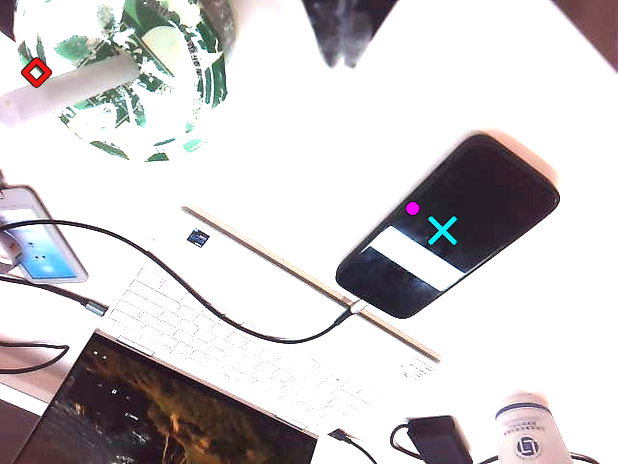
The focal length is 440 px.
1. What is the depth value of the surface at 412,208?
312 millimeters
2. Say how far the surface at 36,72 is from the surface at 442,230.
263 millimeters
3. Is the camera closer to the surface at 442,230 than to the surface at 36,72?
no
